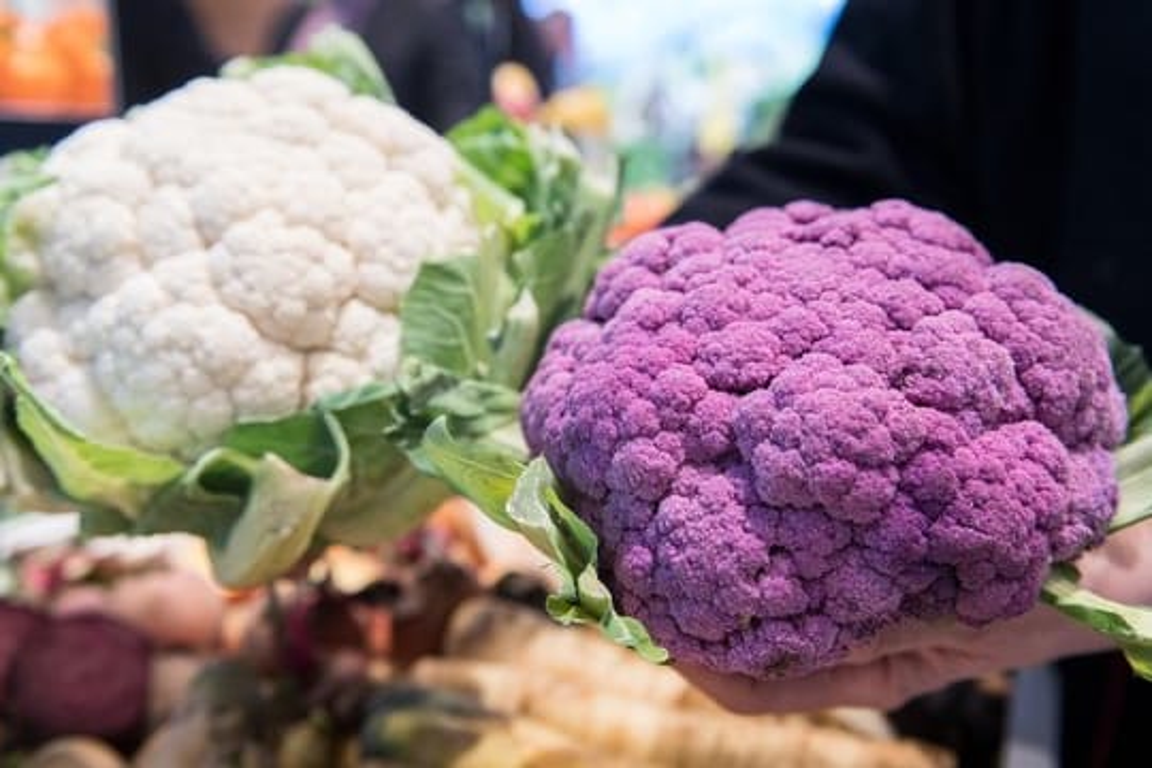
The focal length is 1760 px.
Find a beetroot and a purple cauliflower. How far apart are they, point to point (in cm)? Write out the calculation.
Beetroot: at (80, 681), depth: about 77.9 cm
Purple cauliflower: at (826, 432), depth: about 51.0 cm
Gap across the image: about 31.5 cm
Depth gap = 77.9 - 51.0 = 26.9 cm
Straight-line distance = sqrt(gap across the image^2 + depth gap^2) = sqrt(31.5^2 + 26.9^2) = 41.4 cm
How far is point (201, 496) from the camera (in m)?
0.620
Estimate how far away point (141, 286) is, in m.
0.625
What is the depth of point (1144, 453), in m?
0.563
